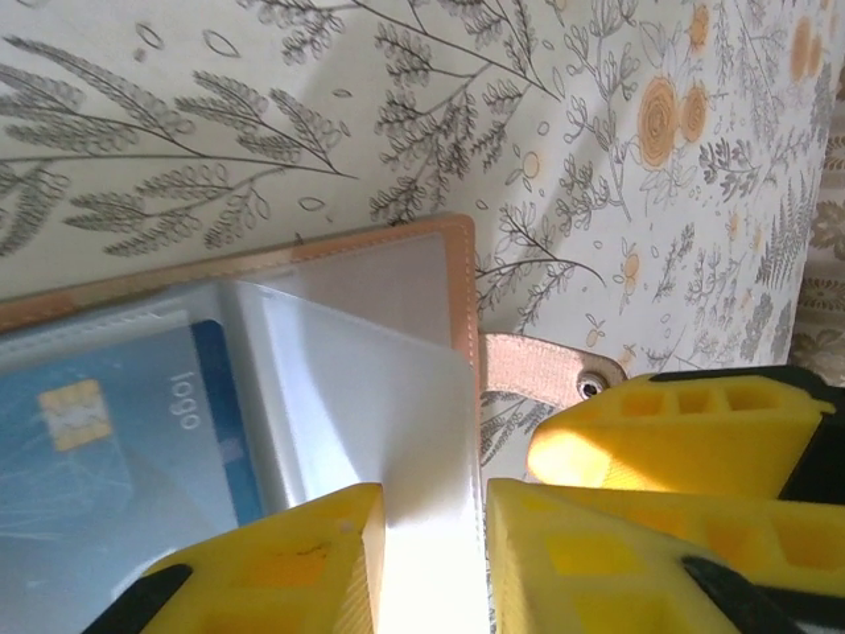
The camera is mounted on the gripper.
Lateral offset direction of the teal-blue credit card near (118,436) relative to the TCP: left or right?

left

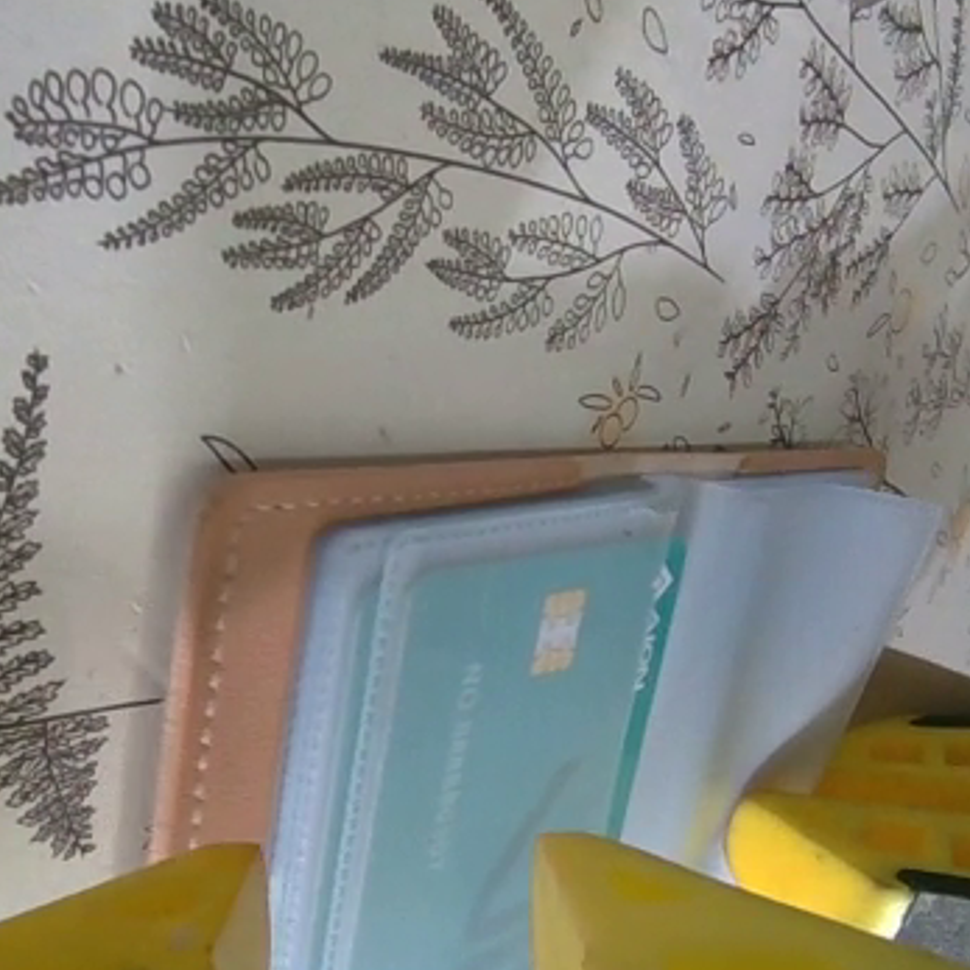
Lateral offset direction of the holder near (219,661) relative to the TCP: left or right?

left

